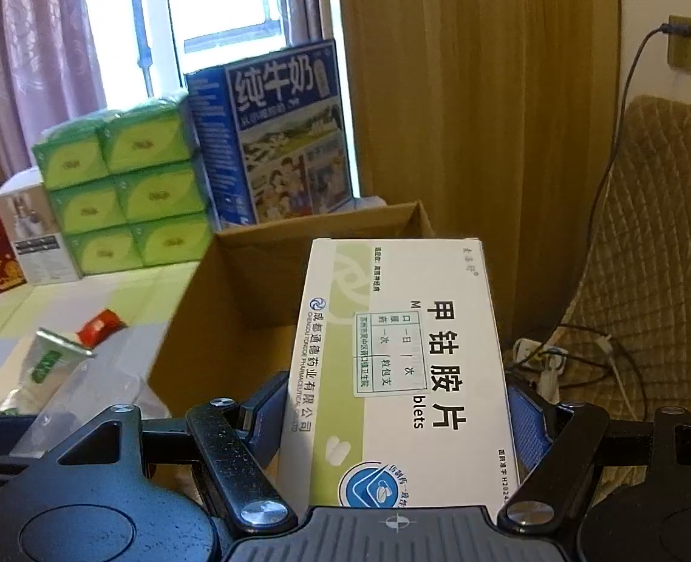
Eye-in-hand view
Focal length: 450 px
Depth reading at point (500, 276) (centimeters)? Approx. 90.2 cm.
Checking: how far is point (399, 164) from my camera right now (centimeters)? Approx. 75.8 cm.
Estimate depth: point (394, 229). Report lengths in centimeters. Approx. 44.8 cm.
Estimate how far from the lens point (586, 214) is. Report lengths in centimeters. Approx. 83.8 cm.
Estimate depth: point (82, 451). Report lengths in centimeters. Approx. 7.4 cm.
